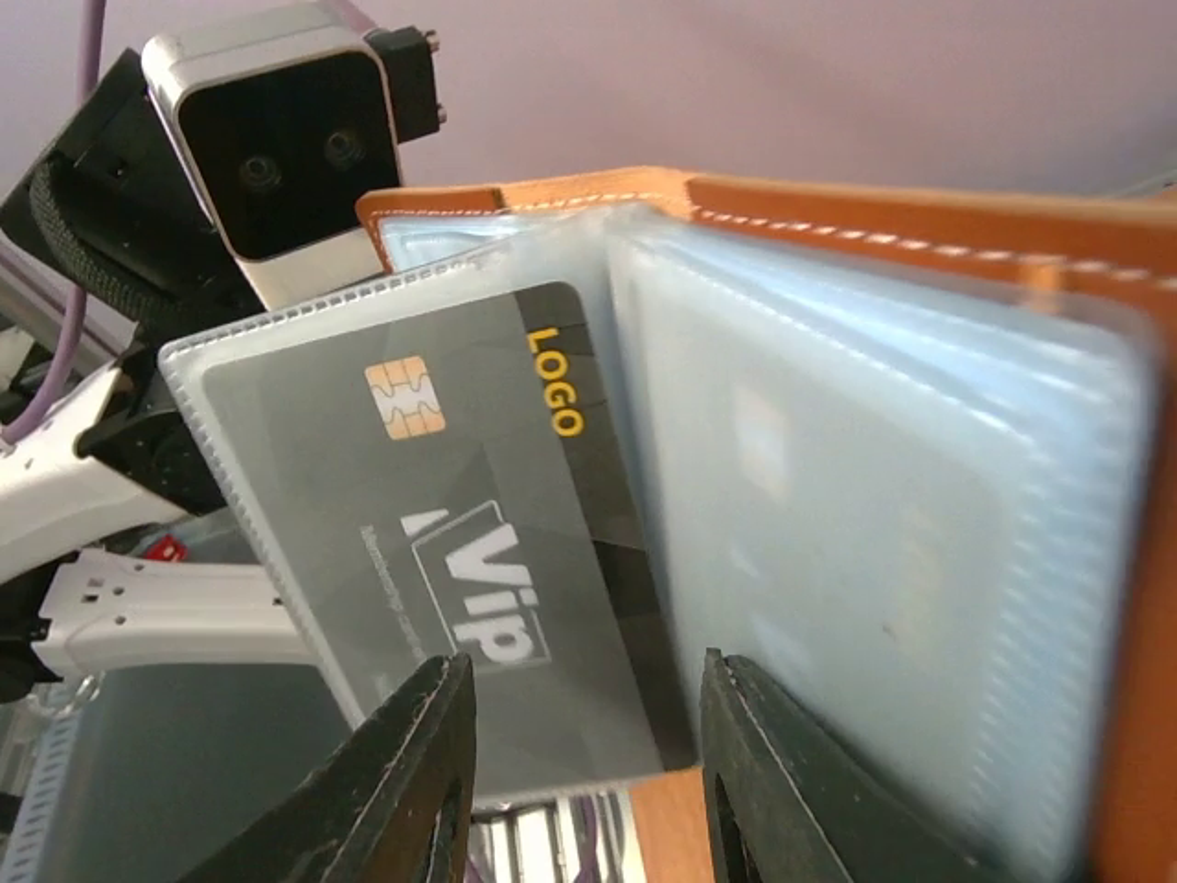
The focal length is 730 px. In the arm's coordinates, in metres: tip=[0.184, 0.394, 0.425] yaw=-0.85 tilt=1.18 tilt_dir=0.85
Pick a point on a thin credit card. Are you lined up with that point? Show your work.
Thin credit card: pixel (431, 458)
Going straight down, the gripper lands at: (659, 777)
Error right in the picture ≈ -0.018 m
Error up in the picture ≈ 0.029 m
Picture right, in the arm's axes = (cos(yaw), sin(yaw)) = (cos(-0.85), sin(-0.85)) = (0.660, -0.751)
Picture up, in the arm's axes = (-sin(yaw), cos(yaw)) = (0.751, 0.660)
Move = error right * picture right + error up * picture up = -0.018 * (0.660, -0.751) + 0.029 * (0.751, 0.660) = (0.010, 0.033) m
Goal = tip + move = (0.184, 0.394) + (0.010, 0.033) = (0.194, 0.427) m
Length of the move = sqrt(0.010^2 + 0.033^2) = 0.034 m
Lined up (within 0.02 m)? 0.034 >= 0.02, so no
